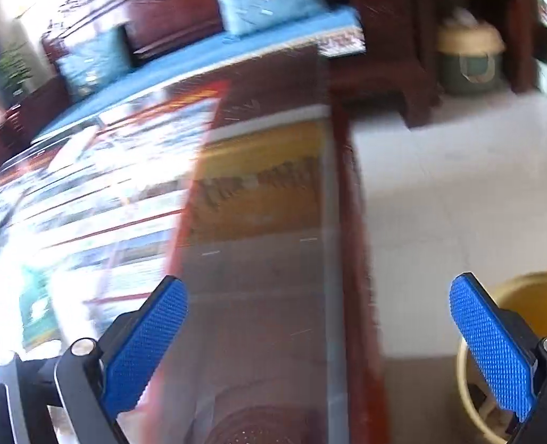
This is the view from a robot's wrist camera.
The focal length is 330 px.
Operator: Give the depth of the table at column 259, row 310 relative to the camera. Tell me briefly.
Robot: Depth: 217 mm.
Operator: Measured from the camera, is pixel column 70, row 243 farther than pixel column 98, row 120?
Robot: no
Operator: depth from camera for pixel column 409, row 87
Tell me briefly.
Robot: Depth: 1026 mm.
